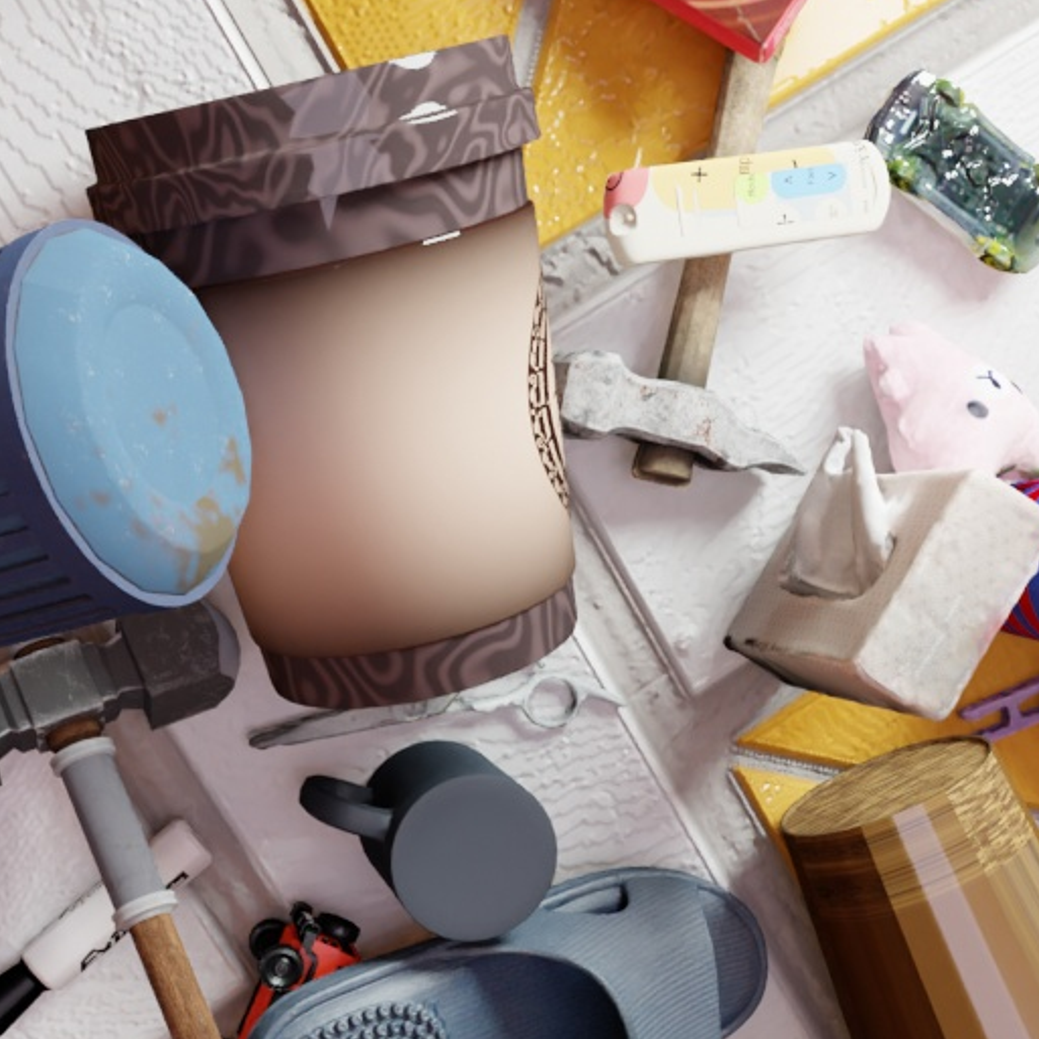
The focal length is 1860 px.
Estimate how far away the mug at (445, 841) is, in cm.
79.6
